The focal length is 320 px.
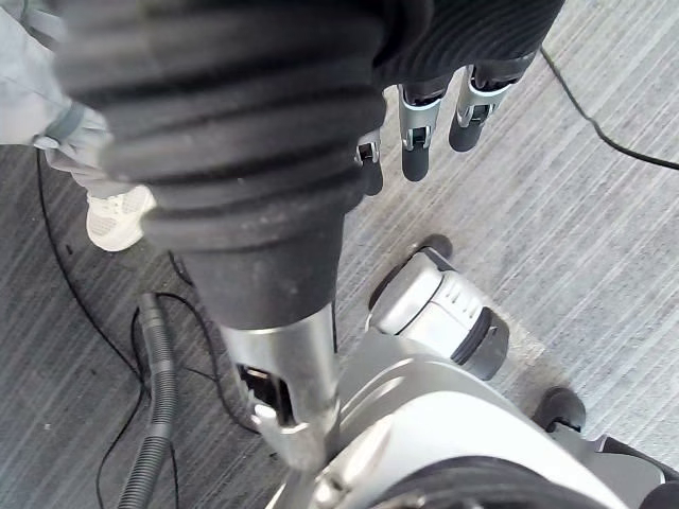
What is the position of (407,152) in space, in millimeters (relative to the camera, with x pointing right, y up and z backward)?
(45, 67, -187)

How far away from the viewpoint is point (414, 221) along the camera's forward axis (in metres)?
0.572

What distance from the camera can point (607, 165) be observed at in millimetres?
527

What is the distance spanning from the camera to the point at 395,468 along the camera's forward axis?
75 mm

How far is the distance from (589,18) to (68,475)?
54.26 inches

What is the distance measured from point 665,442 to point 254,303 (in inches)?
31.47

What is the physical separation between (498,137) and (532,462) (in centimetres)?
58.9

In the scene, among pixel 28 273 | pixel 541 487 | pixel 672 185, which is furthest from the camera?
pixel 28 273

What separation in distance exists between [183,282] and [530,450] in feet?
2.177

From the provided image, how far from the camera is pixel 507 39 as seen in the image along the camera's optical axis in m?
0.084

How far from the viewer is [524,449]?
8.2cm

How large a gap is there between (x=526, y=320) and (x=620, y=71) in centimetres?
44.2

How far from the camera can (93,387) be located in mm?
694

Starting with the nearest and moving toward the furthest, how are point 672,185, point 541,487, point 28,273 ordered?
point 541,487
point 672,185
point 28,273

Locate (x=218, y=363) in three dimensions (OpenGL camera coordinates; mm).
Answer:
(-225, -192, -639)

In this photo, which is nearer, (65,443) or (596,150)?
(596,150)

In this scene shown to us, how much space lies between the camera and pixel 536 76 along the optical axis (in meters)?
0.534

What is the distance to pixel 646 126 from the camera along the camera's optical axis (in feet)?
1.698

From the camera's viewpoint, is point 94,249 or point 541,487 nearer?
point 541,487

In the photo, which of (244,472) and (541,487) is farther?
(244,472)

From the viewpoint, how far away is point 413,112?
15.0 cm

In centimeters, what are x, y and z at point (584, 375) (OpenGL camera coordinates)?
(43.1, -18.6, -54.3)

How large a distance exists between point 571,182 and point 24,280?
111.2 cm
